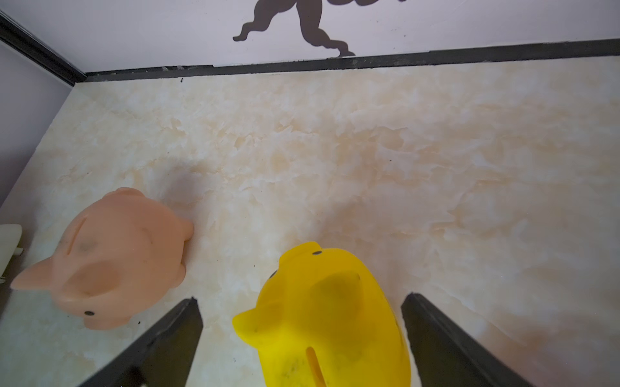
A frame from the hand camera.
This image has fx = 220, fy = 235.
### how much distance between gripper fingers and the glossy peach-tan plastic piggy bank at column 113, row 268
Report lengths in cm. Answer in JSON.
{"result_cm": 19.0}

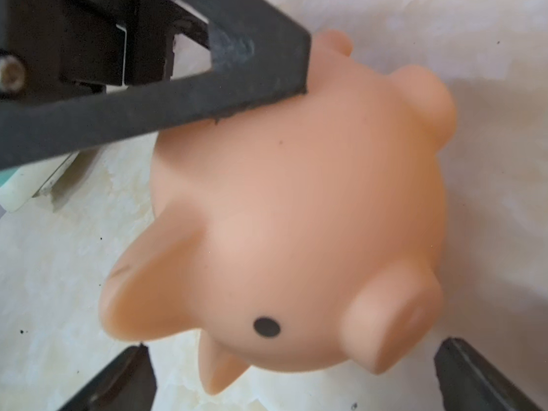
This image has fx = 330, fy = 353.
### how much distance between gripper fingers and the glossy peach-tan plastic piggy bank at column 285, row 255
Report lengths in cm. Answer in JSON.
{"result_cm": 3.6}

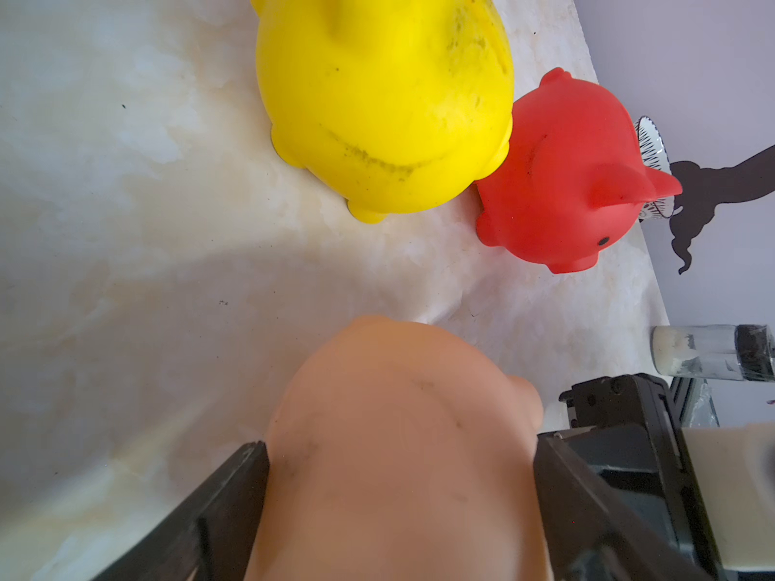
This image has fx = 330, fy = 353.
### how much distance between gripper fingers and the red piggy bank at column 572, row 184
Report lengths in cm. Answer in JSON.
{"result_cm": 17.4}

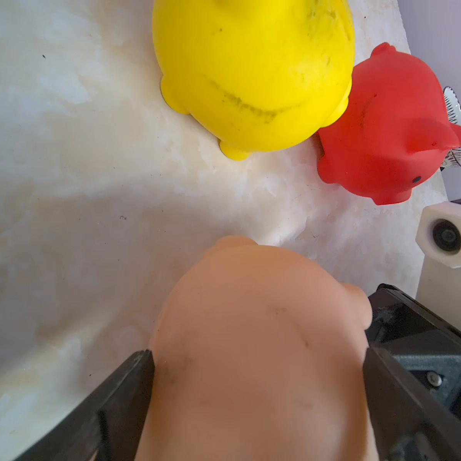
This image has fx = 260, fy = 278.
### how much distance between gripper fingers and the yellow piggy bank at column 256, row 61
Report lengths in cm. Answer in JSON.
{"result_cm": 11.7}

